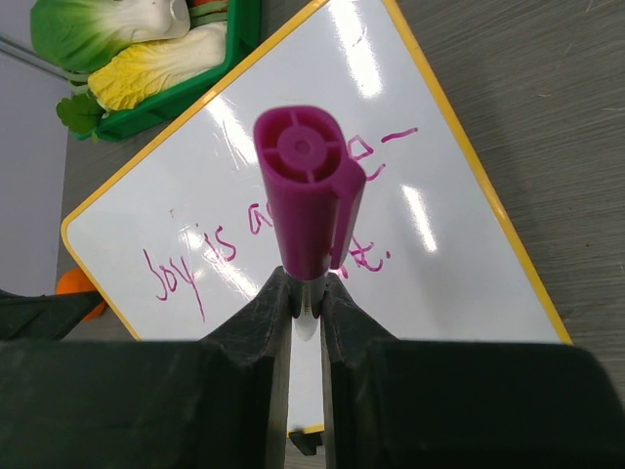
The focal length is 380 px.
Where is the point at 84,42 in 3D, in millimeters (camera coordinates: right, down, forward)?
(-286, -239, 471)

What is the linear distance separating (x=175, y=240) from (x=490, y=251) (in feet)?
0.755

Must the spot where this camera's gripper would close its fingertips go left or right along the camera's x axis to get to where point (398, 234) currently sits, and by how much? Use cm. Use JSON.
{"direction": "right", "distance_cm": 5.7}

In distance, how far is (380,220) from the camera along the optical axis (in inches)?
9.59

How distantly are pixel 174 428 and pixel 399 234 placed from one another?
8.78 inches

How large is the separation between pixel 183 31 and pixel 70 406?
50.3cm

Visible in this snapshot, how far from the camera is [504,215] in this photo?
21.8 centimetres

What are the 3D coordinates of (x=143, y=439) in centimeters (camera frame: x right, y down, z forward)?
(-1.3, 1.6, 2.9)

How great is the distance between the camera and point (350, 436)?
0.057m

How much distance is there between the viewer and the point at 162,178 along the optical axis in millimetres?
283

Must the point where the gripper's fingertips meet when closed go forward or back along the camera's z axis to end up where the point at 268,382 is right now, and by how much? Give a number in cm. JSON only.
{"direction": "back", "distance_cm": 9.2}

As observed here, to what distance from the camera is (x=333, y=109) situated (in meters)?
0.225

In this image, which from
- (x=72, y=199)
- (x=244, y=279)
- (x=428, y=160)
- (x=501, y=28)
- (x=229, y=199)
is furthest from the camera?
(x=72, y=199)

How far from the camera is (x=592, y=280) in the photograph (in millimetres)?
267

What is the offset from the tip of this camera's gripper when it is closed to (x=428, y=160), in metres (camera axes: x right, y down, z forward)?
(0.069, -0.060, 0.071)

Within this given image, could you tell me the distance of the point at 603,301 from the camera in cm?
26.2

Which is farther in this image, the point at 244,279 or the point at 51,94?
the point at 51,94

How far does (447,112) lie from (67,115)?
52.1 centimetres

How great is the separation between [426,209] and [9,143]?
2.737 ft

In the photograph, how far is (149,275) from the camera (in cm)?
33.1

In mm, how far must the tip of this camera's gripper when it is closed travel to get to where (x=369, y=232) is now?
109

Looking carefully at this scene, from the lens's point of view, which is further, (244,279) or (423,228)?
(244,279)

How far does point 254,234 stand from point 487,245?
0.513 ft

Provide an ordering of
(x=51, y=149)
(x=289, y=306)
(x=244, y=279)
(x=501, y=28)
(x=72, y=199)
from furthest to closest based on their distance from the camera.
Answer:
(x=51, y=149) > (x=72, y=199) > (x=501, y=28) > (x=244, y=279) > (x=289, y=306)

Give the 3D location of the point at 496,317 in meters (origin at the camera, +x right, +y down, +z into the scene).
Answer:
(0.117, 0.053, 0.243)

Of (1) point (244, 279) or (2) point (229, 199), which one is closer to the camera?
(2) point (229, 199)

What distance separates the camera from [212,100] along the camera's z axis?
0.244 metres
